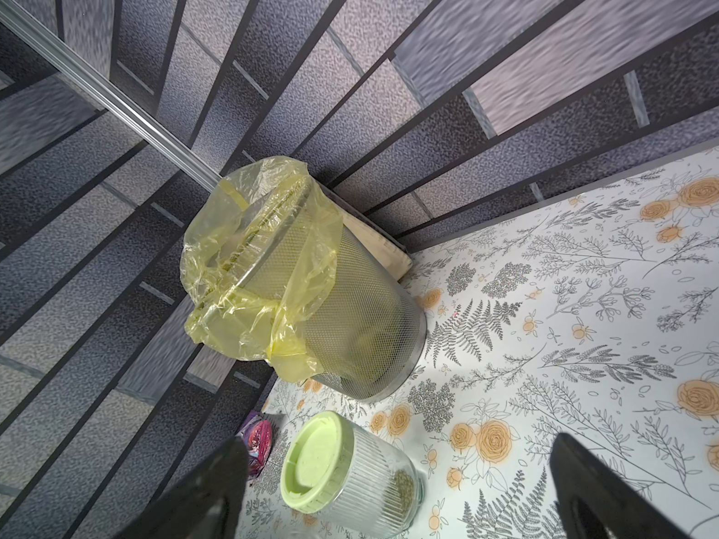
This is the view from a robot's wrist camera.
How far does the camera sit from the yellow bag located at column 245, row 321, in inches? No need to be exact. About 13 in.
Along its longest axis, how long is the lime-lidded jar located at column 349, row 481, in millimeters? About 145 mm.
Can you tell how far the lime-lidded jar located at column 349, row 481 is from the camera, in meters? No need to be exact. About 0.27 m.
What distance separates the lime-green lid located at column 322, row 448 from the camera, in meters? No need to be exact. About 0.29 m.
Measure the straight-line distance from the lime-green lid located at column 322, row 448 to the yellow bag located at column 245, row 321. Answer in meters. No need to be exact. About 0.15 m.
